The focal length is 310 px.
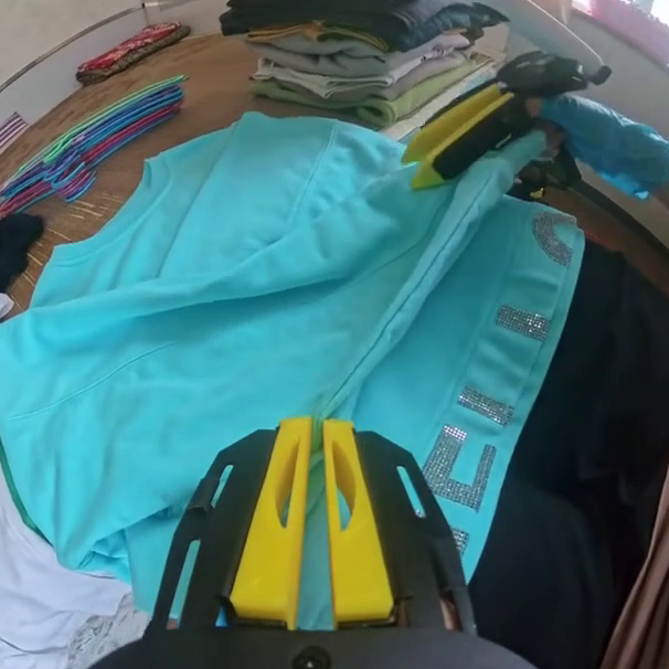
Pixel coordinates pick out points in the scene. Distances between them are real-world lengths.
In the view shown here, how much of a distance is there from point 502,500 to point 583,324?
15.5 cm

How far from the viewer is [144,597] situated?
13.0cm

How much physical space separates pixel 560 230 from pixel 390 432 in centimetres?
24.3

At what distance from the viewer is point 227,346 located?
0.243m

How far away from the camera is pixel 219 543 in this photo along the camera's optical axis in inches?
2.38

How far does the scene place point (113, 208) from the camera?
1.330 feet

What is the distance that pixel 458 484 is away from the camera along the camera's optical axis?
0.180 meters

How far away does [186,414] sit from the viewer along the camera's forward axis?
0.656ft

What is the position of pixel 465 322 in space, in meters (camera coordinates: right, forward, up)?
(0.111, 0.257, 0.014)

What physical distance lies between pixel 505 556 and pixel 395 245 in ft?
0.839

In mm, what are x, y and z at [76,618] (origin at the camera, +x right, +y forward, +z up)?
(-288, 164, -282)

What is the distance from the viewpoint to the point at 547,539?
145mm

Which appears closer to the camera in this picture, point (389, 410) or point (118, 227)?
point (389, 410)

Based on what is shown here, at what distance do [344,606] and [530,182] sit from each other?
68.64 inches

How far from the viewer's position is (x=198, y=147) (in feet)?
1.427

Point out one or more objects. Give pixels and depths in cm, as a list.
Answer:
- blue long sleeve (231, 254): 30.0 cm

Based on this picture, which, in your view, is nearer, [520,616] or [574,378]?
[520,616]

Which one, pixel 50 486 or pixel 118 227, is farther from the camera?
pixel 118 227
